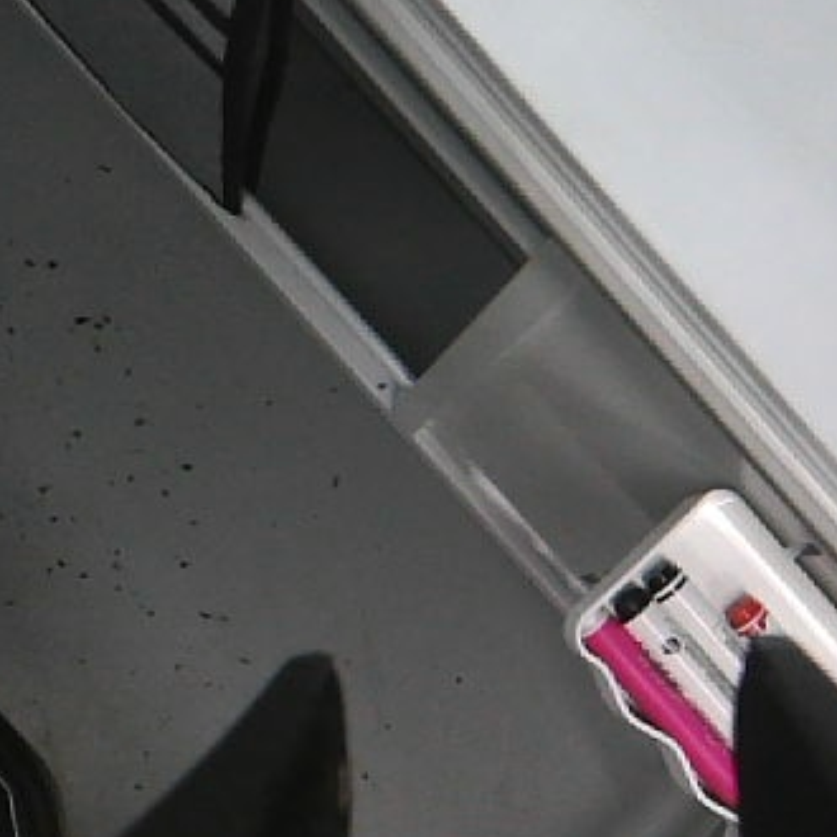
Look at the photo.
1. Should the TCP slide left or right to align with the marker pen seen at x=660, y=703?
right
2. How far in front of the tool tip does the marker pen seen at x=660, y=703 sit along the tool axis, ignoring sideways offset?
0.288 meters
